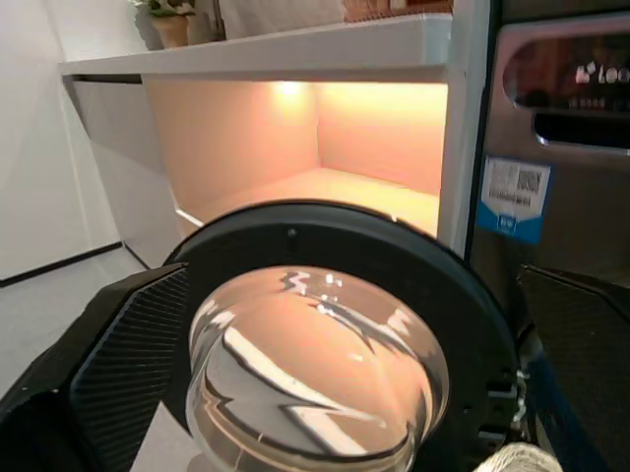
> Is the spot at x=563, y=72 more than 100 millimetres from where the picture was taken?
Yep
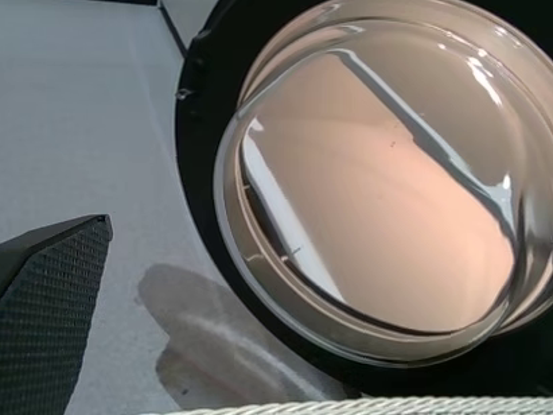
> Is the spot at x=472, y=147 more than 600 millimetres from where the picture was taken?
Nope
